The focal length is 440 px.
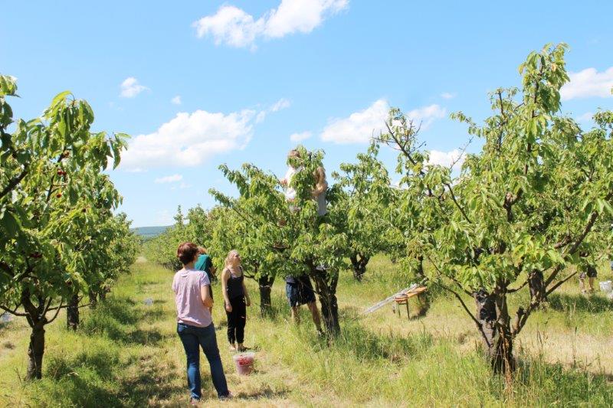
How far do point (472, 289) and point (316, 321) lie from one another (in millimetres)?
2954

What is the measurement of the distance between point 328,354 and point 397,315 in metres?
4.62

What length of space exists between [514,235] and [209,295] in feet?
10.0

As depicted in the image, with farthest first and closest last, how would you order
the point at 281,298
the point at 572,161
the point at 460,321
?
the point at 281,298
the point at 460,321
the point at 572,161

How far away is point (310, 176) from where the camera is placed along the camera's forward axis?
20.0 ft

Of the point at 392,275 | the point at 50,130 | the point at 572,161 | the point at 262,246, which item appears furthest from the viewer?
the point at 392,275

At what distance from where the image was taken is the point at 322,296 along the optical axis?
677 centimetres

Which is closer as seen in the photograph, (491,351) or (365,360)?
(491,351)

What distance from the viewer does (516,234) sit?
145 inches

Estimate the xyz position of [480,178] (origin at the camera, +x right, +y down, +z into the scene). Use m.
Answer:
(1.62, -0.24, 4.11)

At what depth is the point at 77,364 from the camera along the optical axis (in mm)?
6379

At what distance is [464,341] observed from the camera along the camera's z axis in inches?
288

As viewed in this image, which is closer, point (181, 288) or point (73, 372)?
point (181, 288)

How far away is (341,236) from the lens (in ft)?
18.5

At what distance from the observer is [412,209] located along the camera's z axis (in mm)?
4410

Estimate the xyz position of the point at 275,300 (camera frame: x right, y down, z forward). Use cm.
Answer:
(-81, 251, 1139)

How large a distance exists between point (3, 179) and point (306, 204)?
3482 mm

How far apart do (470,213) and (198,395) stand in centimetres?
337

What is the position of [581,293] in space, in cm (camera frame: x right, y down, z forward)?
(654, 213, 1042)

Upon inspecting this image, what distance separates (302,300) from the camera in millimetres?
7633

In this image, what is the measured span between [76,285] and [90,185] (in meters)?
0.98

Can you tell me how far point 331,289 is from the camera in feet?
22.1

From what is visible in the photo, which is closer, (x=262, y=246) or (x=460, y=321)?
(x=262, y=246)
